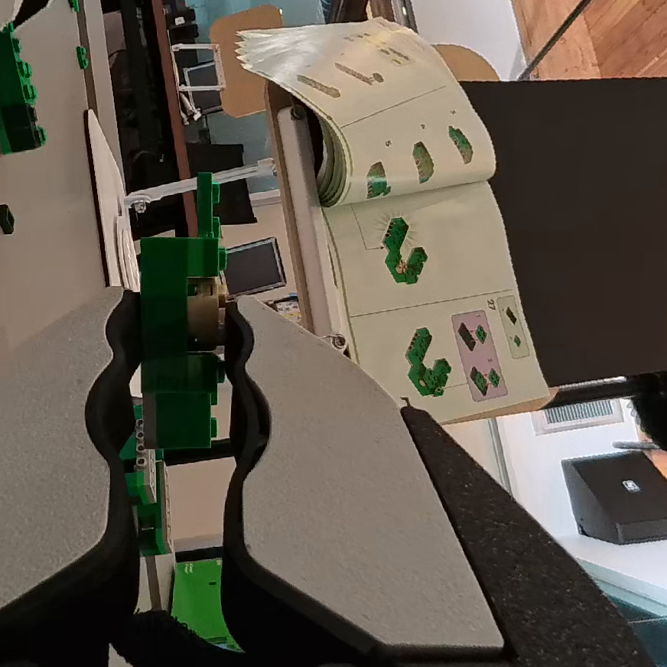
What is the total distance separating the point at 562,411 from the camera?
4.167 metres

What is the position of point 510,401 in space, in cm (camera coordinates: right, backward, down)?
(13.7, -56.9, 5.8)

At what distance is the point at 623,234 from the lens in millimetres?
659

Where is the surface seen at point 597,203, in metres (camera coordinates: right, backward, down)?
(0.228, -0.652, -0.119)

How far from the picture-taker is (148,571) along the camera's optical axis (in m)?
0.414

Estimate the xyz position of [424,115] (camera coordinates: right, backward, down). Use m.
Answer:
(0.063, -0.528, -0.173)

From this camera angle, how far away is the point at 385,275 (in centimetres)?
52.7

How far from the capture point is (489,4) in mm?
4562

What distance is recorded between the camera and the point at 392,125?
49.8 cm

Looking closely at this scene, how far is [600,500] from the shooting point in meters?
3.859

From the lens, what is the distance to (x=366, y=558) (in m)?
0.074

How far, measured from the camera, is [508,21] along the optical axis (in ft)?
14.976
